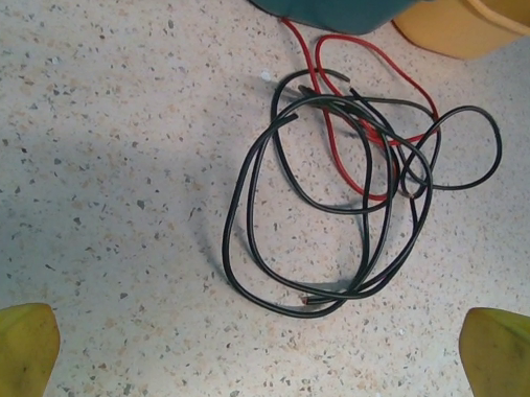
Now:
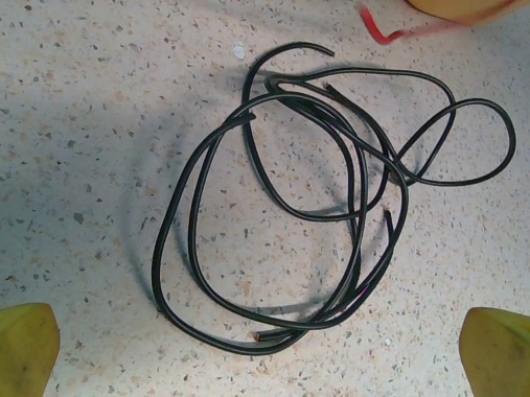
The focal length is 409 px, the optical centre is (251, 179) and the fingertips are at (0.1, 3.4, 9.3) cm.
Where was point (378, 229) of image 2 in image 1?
[389, 231]
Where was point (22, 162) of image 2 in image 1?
[98, 157]
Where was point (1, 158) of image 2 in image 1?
[82, 153]
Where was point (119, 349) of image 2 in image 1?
[174, 315]
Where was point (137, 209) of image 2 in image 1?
[186, 200]
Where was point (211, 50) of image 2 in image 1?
[243, 74]
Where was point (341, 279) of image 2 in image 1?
[358, 270]
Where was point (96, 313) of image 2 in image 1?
[155, 284]
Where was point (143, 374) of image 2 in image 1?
[193, 338]
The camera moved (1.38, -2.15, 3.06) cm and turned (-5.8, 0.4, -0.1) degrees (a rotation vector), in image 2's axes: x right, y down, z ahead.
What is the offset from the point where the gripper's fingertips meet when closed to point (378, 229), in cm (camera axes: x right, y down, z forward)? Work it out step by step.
Match in image 1: (389, 231)
Lens distortion: small
Corrected for the turn = (389, 231) rotated by (5.8, -0.4, 0.1) degrees = (385, 189)
Disparity in y = 189 − 229 = -40 px
Pixels from centre = 189 − 179 = 10 px
Depth = (focal length × move down − pixels from centre × move ahead) / disparity = (409 × (-2.15) − 10 × 3.06) / (-40) = (-879.35 − 30.6) / (-40) = -909.95 / (-40) = 22.7 cm
Right of the camera = (x − centre x) × depth / focal length = (378 − 251) × 22.7 / 409 = 7.0 cm
Down from the camera = (y − centre y) × depth / focal length = (229 − 179) × 22.7 / 409 = 2.8 cm
From the fingertips = (right, down, depth) − fingertips = (7.0, 2.8, 22.7) − (0.1, 3.4, 9.3) = (6.9, -0.6, 13.4) cm
Between the fingers? no
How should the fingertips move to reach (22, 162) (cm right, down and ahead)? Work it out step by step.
Match in image 1: (98, 157)
Lens distortion: small
Corrected for the turn = (98, 157) rotated by (5.8, -0.4, 0.1) degrees = (93, 115)
Disparity in x = 93 − 22 = 71 px
Pixels from centre = 93 − 251 = -158 px
Depth = (focal length × move right − pixels from centre × move ahead) / disparity = (409 × 1.38 − (-158) × 3.06) / 71 = (564.42 − (-483.48)) / 71 = 1047.9 / 71 = 14.8 cm
Right of the camera = (x − centre x) × depth / focal length = (22 − 251) × 14.8 / 409 = -8.3 cm
Down from the camera = (y − centre y) × depth / focal length = (162 − 179) × 14.8 / 409 = -0.6 cm
From the fingertips = (right, down, depth) − fingertips = (-8.3, -0.6, 14.8) − (0.1, 3.4, 9.3) = (-8.4, -4.0, 5.5) cm
Between the fingers? no
